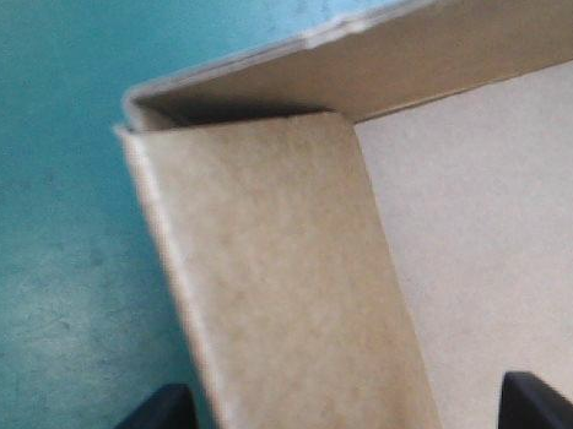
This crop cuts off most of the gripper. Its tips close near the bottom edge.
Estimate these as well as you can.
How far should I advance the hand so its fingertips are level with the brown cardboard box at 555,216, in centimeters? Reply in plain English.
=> Along the tool axis, the brown cardboard box at 555,216 sits beyond the tool tip by 7.0 centimeters.
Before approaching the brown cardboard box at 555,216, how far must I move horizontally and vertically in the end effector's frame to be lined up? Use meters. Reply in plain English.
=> The in-plane displacement from the gripper axis to the brown cardboard box at 555,216 amounts to 0.062 meters right and 0.021 meters up.
